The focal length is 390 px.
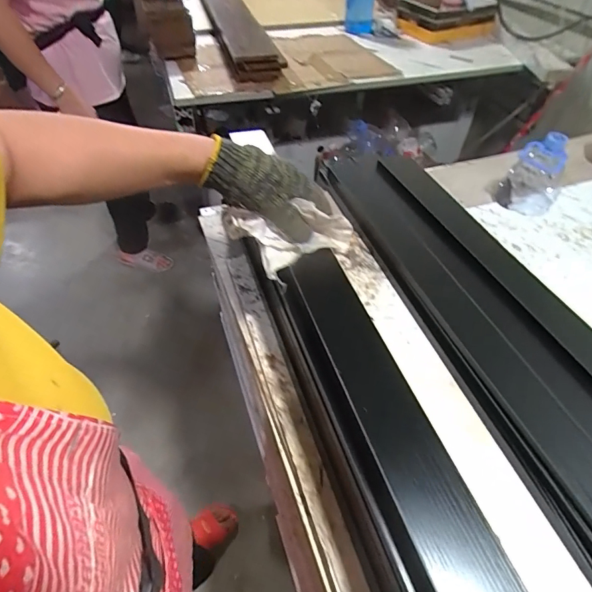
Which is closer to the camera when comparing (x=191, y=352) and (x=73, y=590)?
(x=73, y=590)

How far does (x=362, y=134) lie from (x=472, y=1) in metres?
0.622

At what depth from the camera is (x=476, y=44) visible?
1425 mm

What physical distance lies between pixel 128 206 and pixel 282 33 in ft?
3.219

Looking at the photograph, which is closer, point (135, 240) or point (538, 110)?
point (538, 110)

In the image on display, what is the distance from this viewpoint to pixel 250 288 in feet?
1.883

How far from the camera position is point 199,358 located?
62.22 inches

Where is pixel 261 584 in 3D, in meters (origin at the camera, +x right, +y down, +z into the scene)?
(-0.095, 0.785, 1.072)

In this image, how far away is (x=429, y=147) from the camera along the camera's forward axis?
65.64 inches

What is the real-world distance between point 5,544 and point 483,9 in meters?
1.978

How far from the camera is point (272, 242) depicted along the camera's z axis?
431 mm

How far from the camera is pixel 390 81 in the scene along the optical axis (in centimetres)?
127.2

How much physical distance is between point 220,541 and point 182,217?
174.1cm

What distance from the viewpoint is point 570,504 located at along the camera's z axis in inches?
14.27

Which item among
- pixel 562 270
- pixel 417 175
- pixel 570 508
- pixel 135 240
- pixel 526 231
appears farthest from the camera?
pixel 135 240

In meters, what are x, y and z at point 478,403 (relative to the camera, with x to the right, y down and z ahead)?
(0.206, 0.121, 0.444)

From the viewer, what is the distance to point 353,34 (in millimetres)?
1647

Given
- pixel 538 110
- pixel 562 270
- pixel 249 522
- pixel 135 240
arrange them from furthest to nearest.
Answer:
pixel 135 240, pixel 538 110, pixel 249 522, pixel 562 270

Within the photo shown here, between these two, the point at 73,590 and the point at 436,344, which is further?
the point at 436,344

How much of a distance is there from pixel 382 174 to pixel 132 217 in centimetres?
141.9

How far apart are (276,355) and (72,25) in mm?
1268

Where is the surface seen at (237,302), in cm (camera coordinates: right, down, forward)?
(-8.4, 0.9, 56.1)

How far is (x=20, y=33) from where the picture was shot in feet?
3.342
